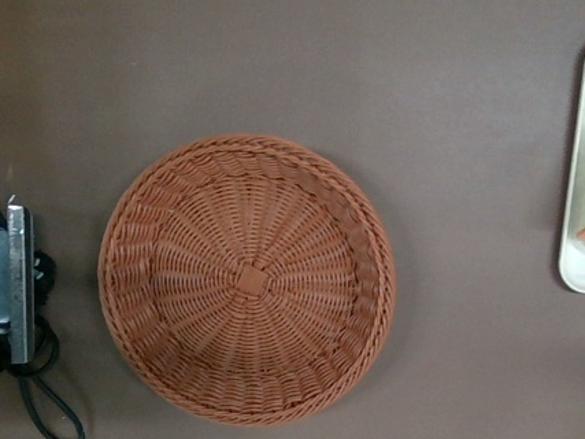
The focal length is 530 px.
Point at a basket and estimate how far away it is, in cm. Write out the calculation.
Pixel: (248, 276)
Edges: (99, 279), (393, 279)
Apparent size = 393 − 99 = 294 px
True size ≈ 28.8 cm
Distance from the camera = focal length × true size / apparent size = 530 × 28.8 / 294 = 51.9 cm
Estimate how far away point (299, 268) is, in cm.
56.4
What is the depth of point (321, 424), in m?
0.621
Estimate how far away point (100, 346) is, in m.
0.598
